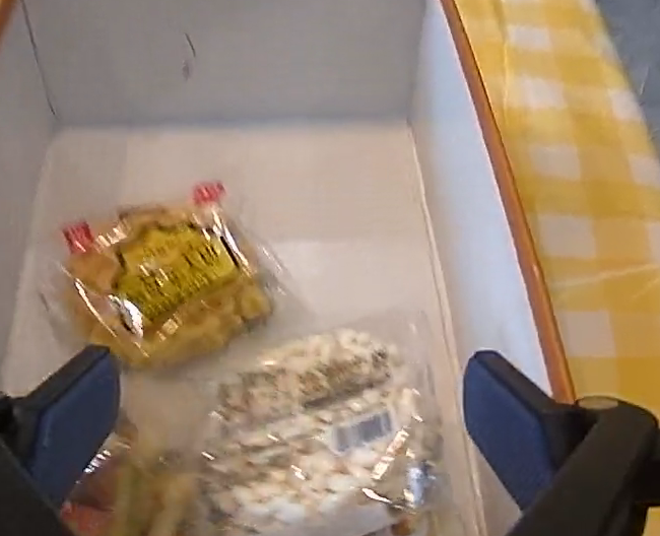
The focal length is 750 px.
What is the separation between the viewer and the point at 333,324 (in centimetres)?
35.5

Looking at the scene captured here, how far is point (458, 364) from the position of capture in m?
0.34

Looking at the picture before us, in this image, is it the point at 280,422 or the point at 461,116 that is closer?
the point at 280,422

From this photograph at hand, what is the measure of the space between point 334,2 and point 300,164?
9.1cm

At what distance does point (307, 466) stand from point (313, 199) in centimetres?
19.3

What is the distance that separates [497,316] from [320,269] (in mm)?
109

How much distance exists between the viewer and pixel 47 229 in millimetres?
374

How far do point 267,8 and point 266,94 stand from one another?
0.06m

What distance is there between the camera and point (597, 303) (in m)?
0.37

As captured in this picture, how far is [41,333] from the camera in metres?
0.34

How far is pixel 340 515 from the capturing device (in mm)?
216

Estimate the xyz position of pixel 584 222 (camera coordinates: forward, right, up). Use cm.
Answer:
(39.9, 13.9, 2.3)

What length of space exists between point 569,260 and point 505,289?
0.408ft

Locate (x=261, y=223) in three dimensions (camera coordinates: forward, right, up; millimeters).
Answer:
(386, -35, 22)

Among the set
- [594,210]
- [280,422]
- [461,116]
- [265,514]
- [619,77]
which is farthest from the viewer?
[619,77]

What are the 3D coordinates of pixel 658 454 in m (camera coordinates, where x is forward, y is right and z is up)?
(0.088, 0.041, -0.024)

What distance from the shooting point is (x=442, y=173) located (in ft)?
1.20

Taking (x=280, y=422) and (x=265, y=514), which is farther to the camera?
(x=280, y=422)

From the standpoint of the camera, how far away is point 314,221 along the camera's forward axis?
1.271 feet

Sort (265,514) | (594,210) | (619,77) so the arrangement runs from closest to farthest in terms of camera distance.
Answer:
(265,514) → (594,210) → (619,77)

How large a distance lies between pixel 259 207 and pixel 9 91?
0.458 feet

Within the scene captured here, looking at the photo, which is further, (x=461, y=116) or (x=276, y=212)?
(x=276, y=212)

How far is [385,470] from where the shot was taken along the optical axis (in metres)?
0.22
